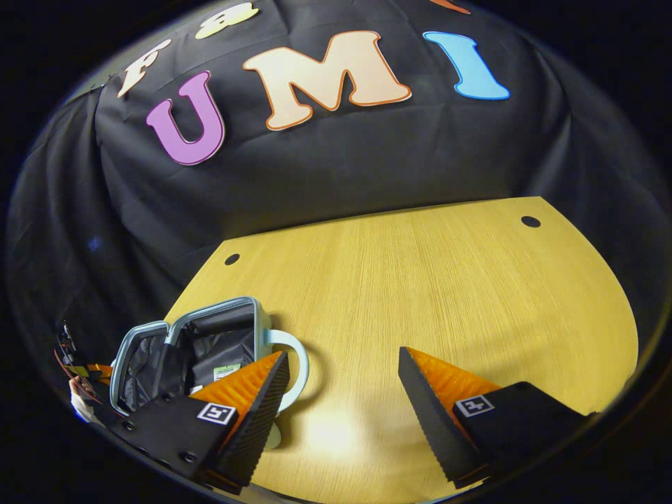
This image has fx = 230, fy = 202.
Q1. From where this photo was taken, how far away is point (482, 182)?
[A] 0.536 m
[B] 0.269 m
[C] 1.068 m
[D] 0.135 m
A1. [A]

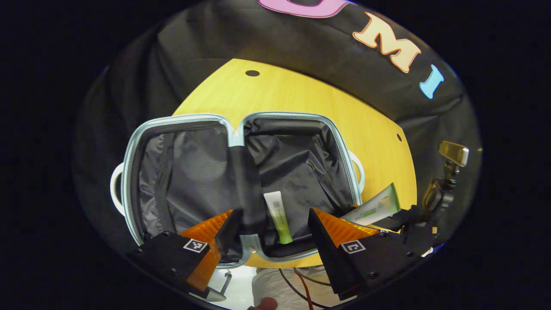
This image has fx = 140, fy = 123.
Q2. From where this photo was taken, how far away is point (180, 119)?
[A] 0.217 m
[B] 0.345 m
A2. [A]

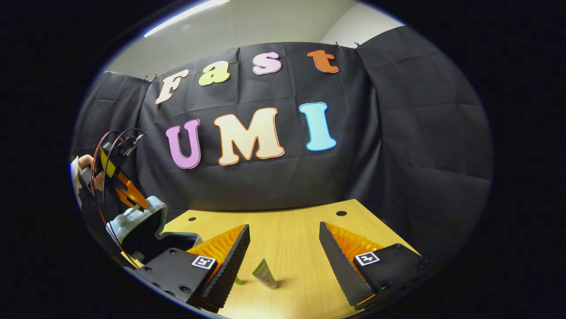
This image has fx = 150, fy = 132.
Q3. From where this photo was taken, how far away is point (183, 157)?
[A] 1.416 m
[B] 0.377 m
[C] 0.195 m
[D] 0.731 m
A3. [D]

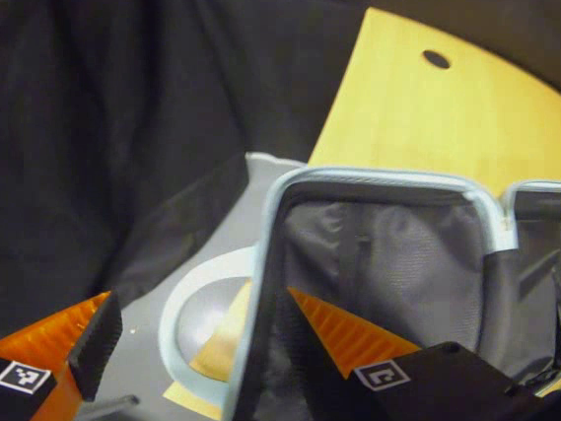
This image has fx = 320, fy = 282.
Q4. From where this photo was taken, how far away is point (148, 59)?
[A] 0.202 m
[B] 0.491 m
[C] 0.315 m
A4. [B]

